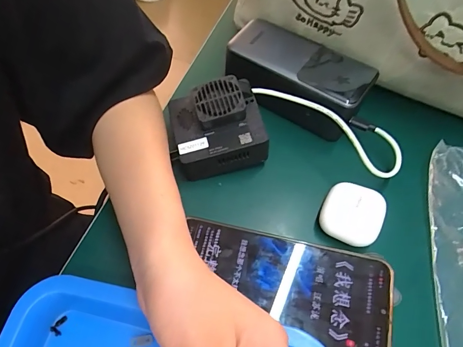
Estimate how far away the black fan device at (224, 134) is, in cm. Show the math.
Opposite edges: (203, 84), (230, 172)
Actual span ~ 8.2 cm
Apparent span = sqrt((230 - 203)**2 + (172 - 84)**2) = 92 px
Focal length ~ 330 px
Depth = focal length * actual span / apparent span = 330 * 8.2 / 92 = 29.4 cm
